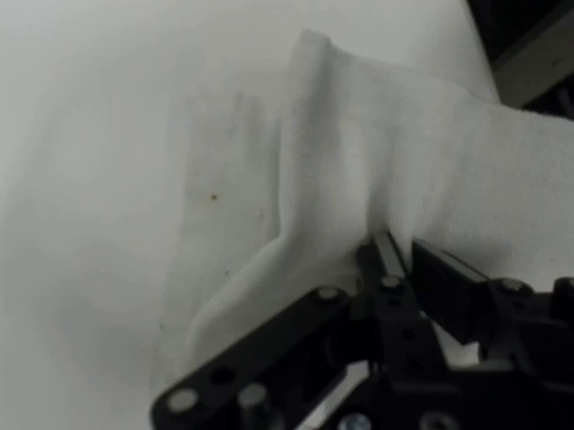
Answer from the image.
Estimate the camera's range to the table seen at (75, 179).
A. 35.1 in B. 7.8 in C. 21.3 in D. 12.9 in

B

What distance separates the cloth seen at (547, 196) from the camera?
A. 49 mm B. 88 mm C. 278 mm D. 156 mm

D

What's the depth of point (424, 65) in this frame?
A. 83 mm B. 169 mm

B

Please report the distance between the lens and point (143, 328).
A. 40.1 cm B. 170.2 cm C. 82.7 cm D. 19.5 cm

D

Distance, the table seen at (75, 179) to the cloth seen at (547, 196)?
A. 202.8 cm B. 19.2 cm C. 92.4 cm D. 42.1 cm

B

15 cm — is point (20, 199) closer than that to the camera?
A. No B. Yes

A

